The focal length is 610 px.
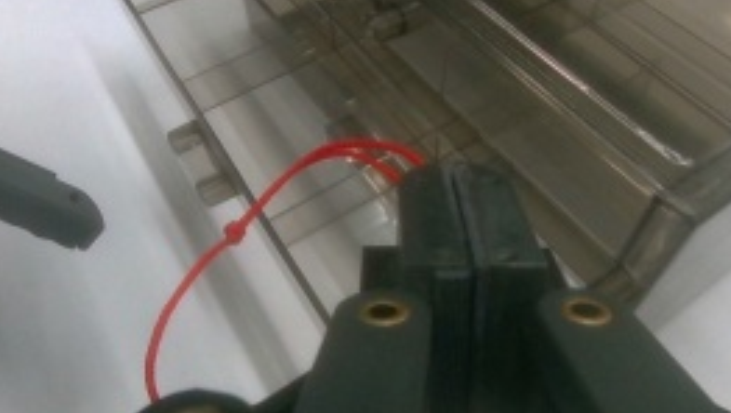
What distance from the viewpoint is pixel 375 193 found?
24.9 centimetres

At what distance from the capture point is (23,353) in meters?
0.22

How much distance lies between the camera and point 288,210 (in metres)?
0.25

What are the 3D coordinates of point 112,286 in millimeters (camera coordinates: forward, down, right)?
(232, 29, -94)

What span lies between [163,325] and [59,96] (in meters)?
0.14

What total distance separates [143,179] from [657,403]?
23.9cm

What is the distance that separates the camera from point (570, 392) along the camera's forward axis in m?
0.06

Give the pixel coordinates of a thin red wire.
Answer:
[221,241]

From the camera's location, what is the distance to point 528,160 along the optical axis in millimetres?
162

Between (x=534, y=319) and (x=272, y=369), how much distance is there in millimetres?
155

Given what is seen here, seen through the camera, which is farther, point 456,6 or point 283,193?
point 283,193

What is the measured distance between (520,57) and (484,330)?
92mm

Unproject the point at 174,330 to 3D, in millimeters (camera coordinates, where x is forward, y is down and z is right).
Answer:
(221, 44, -67)

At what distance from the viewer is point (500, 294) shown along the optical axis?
7.9cm

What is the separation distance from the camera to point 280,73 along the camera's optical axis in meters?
0.29

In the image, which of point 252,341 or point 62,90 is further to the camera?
point 62,90

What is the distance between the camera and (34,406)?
0.683ft

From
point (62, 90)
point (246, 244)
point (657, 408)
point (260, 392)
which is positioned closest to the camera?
point (657, 408)
